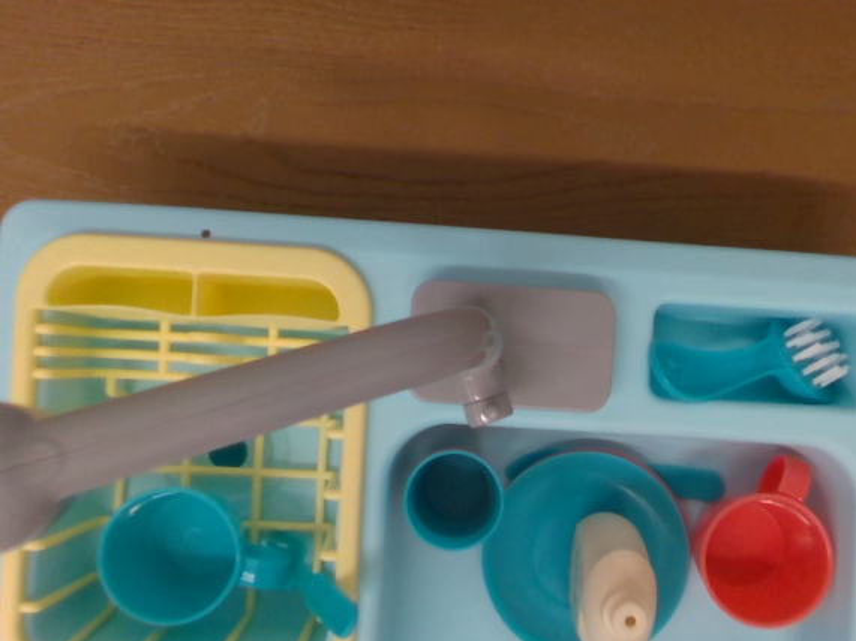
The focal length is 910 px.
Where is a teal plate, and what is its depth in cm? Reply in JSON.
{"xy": [532, 583], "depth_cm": 59.1}
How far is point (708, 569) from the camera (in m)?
0.585
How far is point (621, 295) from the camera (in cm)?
53.8
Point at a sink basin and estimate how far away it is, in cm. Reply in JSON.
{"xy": [436, 628], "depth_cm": 59.9}
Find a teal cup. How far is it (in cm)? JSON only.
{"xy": [454, 497], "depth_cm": 58.7}
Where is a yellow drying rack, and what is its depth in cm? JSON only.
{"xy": [353, 448], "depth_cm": 52.5}
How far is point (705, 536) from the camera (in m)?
0.569
